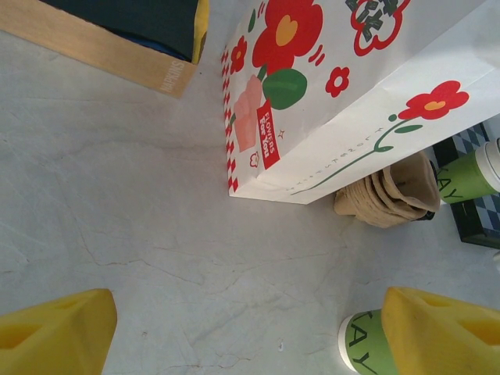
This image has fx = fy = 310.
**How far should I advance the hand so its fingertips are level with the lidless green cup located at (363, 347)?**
About 13.6 centimeters.

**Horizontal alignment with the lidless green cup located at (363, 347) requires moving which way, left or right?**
Right.

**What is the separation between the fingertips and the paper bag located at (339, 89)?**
About 17.0 centimeters.

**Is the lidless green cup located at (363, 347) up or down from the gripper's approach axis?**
Down.

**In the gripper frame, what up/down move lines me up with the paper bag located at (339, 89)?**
Up 4.1 centimeters.

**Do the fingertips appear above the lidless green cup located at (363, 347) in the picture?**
Yes.

